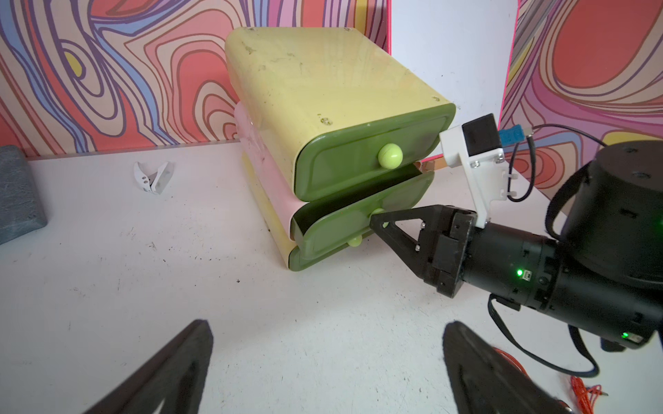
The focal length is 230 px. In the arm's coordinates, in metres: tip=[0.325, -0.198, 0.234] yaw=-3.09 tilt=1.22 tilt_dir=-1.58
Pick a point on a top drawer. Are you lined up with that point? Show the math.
Top drawer: pixel (332, 99)
Where the gripper would land if lowered straight down: (300, 395)
Error right in the image ≈ -0.001 m
Error up in the image ≈ 0.175 m
Image right, in the arm's axes = (cos(yaw), sin(yaw)) = (cos(-3.09), sin(-3.09)) = (-0.999, -0.052)
Image up, in the arm's axes = (-sin(yaw), cos(yaw)) = (0.052, -0.999)
Move = error right × image right + error up × image up = -0.001 × (-0.999, -0.052) + 0.175 × (0.052, -0.999) = (0.010, -0.175) m
Goal = tip + move = (0.325, -0.198) + (0.010, -0.175) = (0.335, -0.373) m
Length of the move = √(0.010² + (-0.175)²) = 0.175 m
Lined up (within 0.02 m)? 0.175 ≥ 0.02, so no
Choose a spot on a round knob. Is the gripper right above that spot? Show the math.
Round knob: pixel (390, 156)
Where the gripper would land if lowered straight down: (300, 395)
Error right in the image ≈ 0.059 m
Error up in the image ≈ 0.153 m
Image right, in the arm's axes = (cos(yaw), sin(yaw)) = (cos(-3.09), sin(-3.09)) = (-0.999, -0.052)
Image up, in the arm's axes = (-sin(yaw), cos(yaw)) = (0.052, -0.999)
Move = error right × image right + error up × image up = 0.059 × (-0.999, -0.052) + 0.153 × (0.052, -0.999) = (-0.051, -0.156) m
Goal = tip + move = (0.325, -0.198) + (-0.051, -0.156) = (0.274, -0.354) m
Length of the move = √((-0.051)² + (-0.156)²) = 0.164 m
Lined up (within 0.02 m)? 0.164 ≥ 0.02, so no
